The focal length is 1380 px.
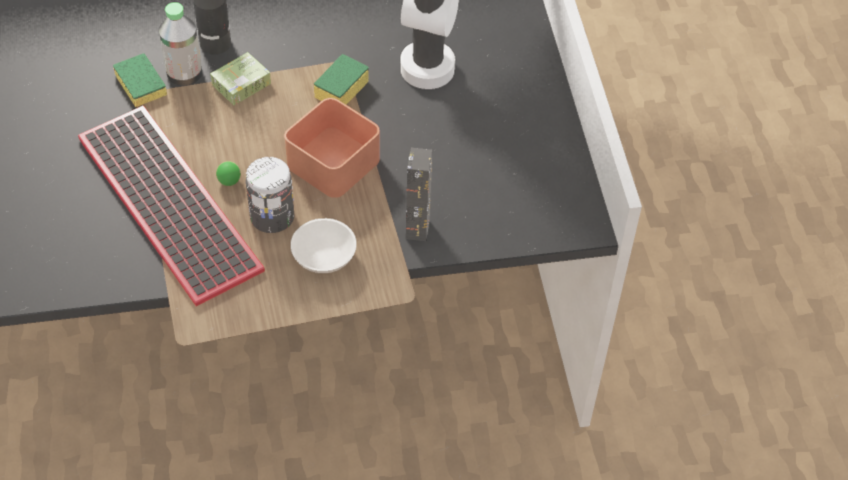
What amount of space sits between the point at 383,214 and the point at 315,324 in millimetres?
648

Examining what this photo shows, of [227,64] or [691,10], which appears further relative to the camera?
[691,10]

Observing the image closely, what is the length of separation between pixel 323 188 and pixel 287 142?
0.101 metres

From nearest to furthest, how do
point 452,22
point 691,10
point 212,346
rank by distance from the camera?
1. point 452,22
2. point 212,346
3. point 691,10

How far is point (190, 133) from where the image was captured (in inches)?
97.89

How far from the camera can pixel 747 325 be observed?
2.995 meters

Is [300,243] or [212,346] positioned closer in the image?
[300,243]

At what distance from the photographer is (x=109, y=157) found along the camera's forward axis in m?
2.426

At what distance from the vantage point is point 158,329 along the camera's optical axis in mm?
2953

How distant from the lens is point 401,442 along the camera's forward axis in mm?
2801

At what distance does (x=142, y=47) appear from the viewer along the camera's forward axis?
261.7 cm

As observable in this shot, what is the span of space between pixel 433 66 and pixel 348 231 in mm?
408

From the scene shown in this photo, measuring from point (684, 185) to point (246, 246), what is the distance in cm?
129.2

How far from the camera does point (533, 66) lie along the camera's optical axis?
2.611 m

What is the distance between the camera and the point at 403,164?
2456 mm

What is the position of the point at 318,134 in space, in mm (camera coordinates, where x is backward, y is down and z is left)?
(-2486, -190, 190)

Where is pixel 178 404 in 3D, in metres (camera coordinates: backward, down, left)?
(-2.843, 0.338, 0.505)

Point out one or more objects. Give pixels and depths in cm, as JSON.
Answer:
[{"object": "bowl", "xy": [323, 245], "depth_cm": 233.6}, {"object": "jar", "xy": [270, 195], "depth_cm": 227.2}]
